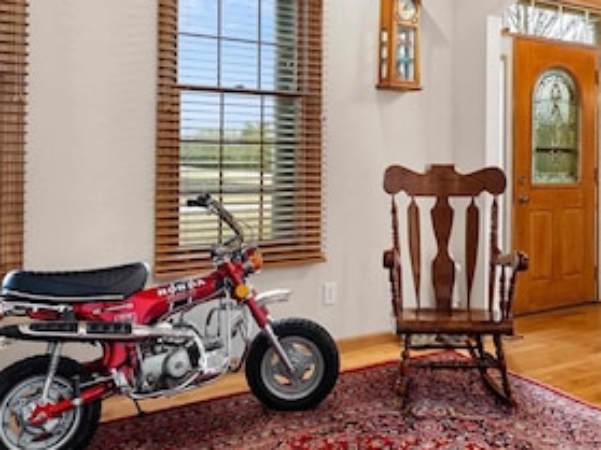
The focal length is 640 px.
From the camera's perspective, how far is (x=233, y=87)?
11.5 ft

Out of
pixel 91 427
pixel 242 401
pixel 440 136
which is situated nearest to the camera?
pixel 91 427

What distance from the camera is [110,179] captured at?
3266mm

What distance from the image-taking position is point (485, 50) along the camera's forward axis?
151 inches

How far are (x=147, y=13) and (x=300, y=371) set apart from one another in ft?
6.21

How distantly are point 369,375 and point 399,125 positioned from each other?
1.51 metres

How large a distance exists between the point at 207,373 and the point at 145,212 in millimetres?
938

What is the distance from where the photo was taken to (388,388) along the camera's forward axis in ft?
10.7

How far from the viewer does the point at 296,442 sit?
8.89 ft

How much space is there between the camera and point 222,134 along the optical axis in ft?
11.5

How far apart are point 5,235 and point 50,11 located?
1037mm

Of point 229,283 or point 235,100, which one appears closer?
point 229,283

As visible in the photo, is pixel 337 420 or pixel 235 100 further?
pixel 235 100

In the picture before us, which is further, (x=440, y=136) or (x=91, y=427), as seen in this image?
(x=440, y=136)

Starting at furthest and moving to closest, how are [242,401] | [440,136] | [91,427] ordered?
1. [440,136]
2. [242,401]
3. [91,427]

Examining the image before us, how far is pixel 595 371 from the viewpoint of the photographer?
346cm

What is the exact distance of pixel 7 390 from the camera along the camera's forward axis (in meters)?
2.56

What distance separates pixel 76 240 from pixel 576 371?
2.67 metres

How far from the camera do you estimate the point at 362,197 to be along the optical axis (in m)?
3.88

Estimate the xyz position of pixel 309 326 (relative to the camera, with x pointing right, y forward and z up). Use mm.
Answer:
(55, 3051, -454)

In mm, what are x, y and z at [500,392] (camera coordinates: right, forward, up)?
(969, 3085, -797)

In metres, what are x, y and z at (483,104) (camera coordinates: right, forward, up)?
(1.15, 3.86, 0.76)

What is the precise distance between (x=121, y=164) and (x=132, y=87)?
39cm
